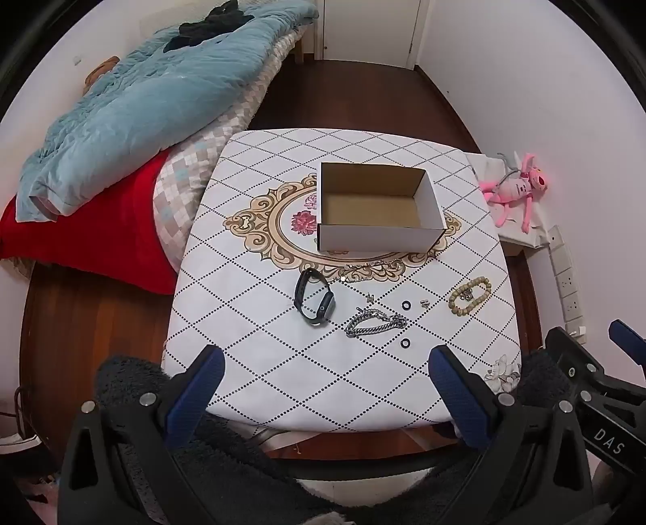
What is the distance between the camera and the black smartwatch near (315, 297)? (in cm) 34.3 cm
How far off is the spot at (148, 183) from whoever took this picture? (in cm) 36.1 cm
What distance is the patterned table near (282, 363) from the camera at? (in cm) 30.5 cm
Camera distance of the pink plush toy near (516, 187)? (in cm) 69.1 cm
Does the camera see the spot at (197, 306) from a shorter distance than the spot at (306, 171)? yes
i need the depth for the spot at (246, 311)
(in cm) 33.0 cm
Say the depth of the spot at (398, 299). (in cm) 34.4 cm
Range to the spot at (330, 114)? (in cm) 122.2 cm
